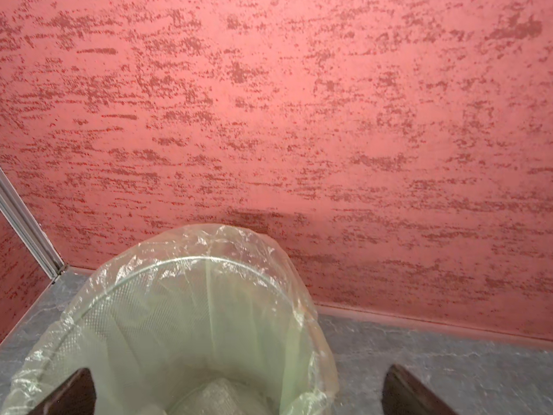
Distance from the spot at <377, 219> to the spot at <223, 244>? Answer in cm. No need to be exact.
Answer: 26 centimeters
Which one is less deep in the scene, the spot at <525, 270> or the spot at <297, 89>?
Answer: the spot at <297, 89>
Which is nearer to us in this shot, the spot at <8, 259> or the spot at <223, 244>?
Answer: the spot at <223, 244>
Depth to the spot at <377, 219>, please. Answer in cm. No need to be exact.
Answer: 48 centimeters
checking depth order, the spot at <77, 58> or the spot at <544, 242> nearer the camera?
Answer: the spot at <77, 58>
